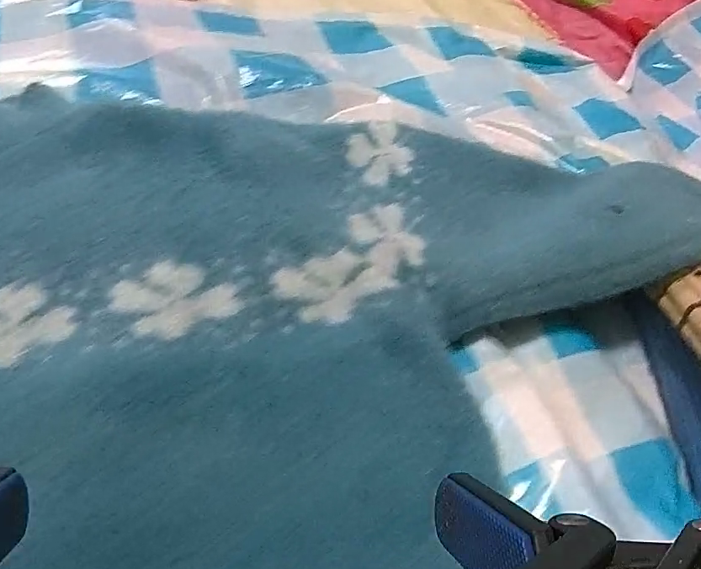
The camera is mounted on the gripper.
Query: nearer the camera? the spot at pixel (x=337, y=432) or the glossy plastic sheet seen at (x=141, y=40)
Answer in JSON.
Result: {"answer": "spot at pixel (x=337, y=432)"}
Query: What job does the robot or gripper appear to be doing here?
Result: Handling or folding a garment
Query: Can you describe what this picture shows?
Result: A teal knitted sweater with a pale flower-like pattern lies spread on a shiny blue-and-white checked covering, with dark gripper parts at the bottom edge.
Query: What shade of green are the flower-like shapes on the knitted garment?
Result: The flower-like shapes are not green; they are whitish.
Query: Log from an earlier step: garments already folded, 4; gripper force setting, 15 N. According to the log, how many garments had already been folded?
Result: 4 garments
